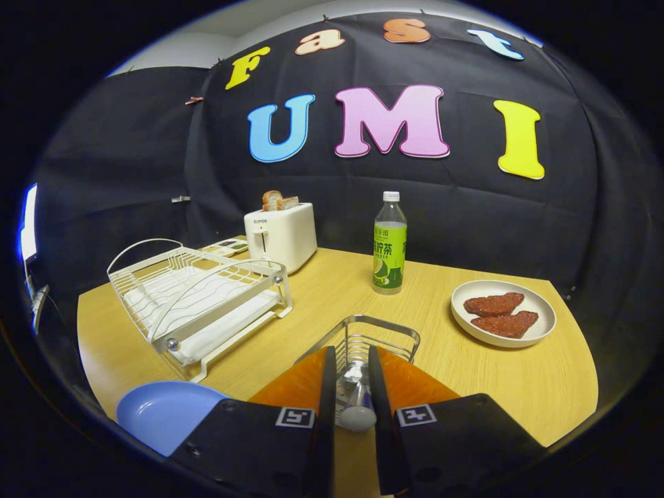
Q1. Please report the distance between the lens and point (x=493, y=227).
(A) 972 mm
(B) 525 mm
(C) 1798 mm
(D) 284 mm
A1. B

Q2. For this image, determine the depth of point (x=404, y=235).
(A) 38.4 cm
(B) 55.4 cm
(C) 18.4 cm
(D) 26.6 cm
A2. A

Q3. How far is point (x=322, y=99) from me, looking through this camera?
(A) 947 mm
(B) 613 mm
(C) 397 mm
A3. B

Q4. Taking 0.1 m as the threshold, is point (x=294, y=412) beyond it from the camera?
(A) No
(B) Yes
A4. A

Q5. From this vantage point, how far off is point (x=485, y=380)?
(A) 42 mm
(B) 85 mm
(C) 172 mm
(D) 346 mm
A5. C

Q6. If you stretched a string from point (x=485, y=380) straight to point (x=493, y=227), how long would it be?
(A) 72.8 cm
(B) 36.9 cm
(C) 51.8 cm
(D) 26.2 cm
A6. C

